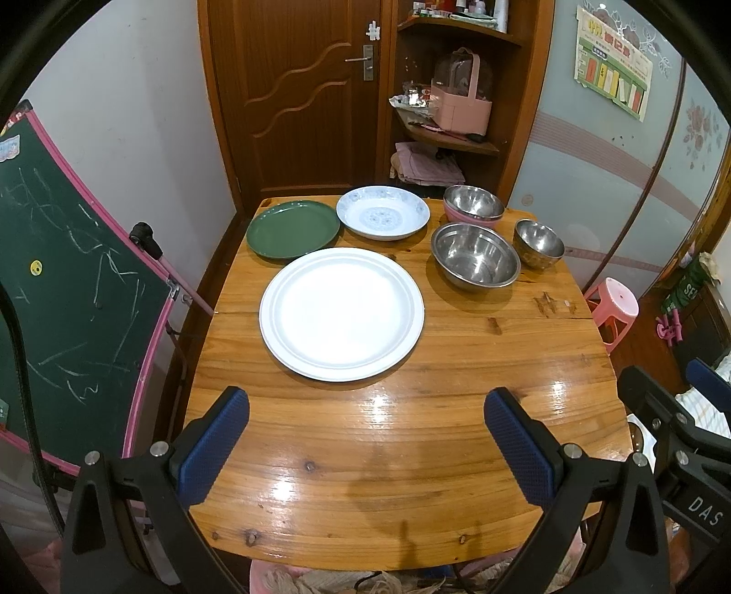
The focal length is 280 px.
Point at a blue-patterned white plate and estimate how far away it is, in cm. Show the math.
Pixel: (383, 219)
Edges: (336, 211), (430, 215)
Size in the image = sqrt((430 - 336)^2 + (215 - 211)^2) = 94 px
Physical size: about 17.7 cm
Depth = focal length * physical size / size in the image = 280 * 17.7 / 94 = 52.7 cm
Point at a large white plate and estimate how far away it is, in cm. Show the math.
Pixel: (341, 313)
Edges: (258, 315), (424, 315)
Size in the image = 424 - 258 = 166 px
Physical size: about 22.6 cm
Depth = focal length * physical size / size in the image = 280 * 22.6 / 166 = 38.1 cm
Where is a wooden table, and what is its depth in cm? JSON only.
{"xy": [387, 438], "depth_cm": 29.1}
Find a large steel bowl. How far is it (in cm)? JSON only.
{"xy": [475, 256], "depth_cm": 45.4}
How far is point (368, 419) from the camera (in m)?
0.305
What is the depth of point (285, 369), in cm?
34.0
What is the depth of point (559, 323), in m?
0.386
